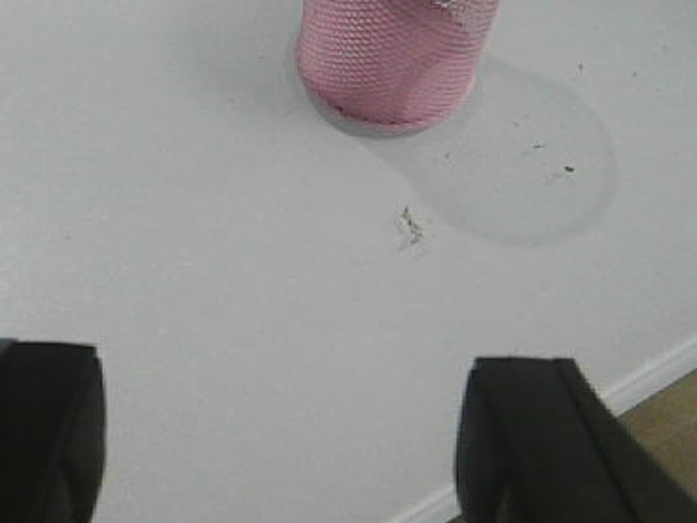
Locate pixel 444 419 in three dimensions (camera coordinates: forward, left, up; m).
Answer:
(0.346, -0.034, -0.057)

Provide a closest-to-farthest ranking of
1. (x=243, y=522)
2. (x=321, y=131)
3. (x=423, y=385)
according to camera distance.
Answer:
(x=243, y=522)
(x=423, y=385)
(x=321, y=131)

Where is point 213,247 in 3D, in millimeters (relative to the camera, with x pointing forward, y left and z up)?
(367, 54, 6)

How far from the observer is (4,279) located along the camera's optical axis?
35.2cm

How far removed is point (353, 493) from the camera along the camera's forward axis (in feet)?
1.085

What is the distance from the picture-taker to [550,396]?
106 millimetres

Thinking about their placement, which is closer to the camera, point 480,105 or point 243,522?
point 243,522

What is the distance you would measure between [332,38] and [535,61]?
110 millimetres

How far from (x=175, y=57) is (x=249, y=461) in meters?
0.184

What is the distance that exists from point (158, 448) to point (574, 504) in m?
0.260

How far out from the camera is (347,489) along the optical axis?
13.02 inches

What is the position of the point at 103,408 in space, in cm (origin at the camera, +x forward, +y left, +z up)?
(11.3, 3.0, -1.8)

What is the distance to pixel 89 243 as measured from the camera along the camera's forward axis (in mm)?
362

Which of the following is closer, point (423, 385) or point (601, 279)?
point (423, 385)

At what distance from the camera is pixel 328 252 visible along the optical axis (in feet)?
1.219

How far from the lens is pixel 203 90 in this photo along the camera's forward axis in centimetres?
40.2

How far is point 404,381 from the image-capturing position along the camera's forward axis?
1.150 ft

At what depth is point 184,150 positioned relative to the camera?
387 millimetres

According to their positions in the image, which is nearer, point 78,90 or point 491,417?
point 491,417

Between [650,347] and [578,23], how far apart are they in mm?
161

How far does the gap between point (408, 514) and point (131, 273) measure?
13.6cm

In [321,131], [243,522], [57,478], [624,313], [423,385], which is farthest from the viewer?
[321,131]

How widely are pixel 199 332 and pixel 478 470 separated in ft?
0.834
